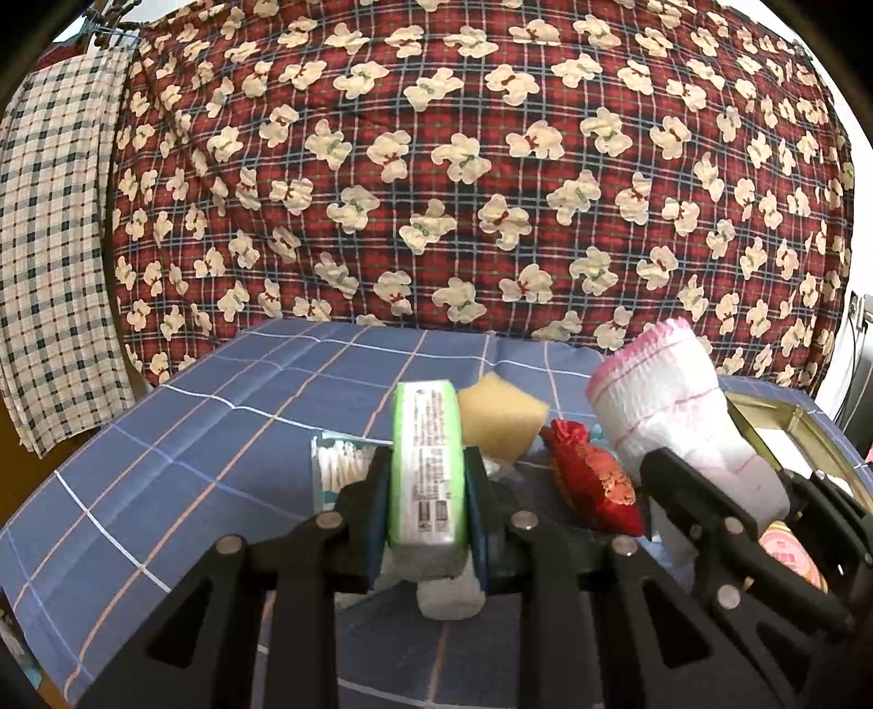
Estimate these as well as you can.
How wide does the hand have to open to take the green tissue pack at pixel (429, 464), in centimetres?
The green tissue pack at pixel (429, 464): about 2.3cm.

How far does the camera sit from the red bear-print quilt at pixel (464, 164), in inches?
I'd say 14.4in.

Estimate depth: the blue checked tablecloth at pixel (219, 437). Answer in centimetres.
The depth is 24.7cm.

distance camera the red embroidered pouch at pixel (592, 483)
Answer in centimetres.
Approximately 17.2cm.

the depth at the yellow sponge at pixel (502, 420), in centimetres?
The camera is 23.1cm from the yellow sponge at pixel (502, 420).

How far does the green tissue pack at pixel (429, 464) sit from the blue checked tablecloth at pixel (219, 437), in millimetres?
234mm or so.

